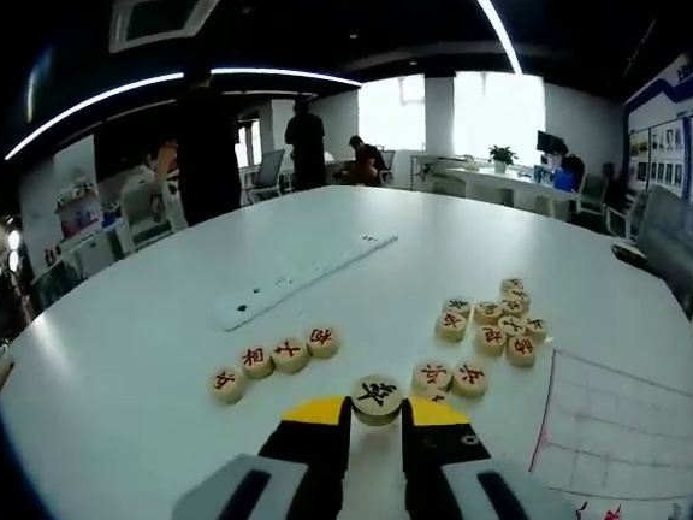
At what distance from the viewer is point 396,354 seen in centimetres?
18.3

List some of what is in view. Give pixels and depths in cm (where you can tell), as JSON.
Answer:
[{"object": "white strip", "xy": [302, 282], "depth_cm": 30.0}, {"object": "table", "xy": [122, 368]}]

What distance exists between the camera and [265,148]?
5666 millimetres

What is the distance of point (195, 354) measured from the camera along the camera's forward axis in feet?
0.64

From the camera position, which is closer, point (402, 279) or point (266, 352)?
point (266, 352)

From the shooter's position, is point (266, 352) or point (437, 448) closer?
point (437, 448)

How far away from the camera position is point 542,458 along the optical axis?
0.259 ft

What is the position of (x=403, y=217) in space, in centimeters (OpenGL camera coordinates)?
(12.2, 9.3, -53.3)

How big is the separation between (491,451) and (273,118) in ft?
21.46

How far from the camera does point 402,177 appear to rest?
15.418 ft

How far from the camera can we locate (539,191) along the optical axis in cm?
148.7

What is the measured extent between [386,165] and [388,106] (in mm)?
1844

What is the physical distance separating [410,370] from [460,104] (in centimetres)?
498.6

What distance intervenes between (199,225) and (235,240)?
0.29m

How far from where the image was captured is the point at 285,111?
5420 millimetres

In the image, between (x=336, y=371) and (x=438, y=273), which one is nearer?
(x=336, y=371)

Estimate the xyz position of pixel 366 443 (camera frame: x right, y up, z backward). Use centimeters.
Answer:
(0.9, -10.5, -11.8)

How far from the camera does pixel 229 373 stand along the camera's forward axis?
16.0 cm
